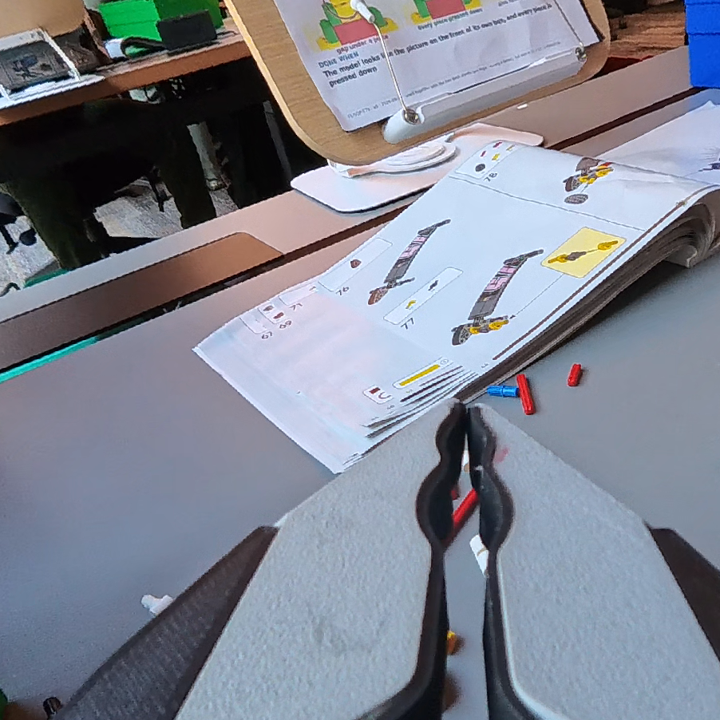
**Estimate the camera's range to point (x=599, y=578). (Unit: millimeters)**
78 millimeters

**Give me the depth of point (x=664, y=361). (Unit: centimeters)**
30.3 centimeters

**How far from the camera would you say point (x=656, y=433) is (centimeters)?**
25.9 centimeters

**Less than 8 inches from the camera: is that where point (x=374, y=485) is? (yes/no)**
Yes

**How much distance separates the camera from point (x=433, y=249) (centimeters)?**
44.0 centimeters

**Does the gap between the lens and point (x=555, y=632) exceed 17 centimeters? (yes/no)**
No

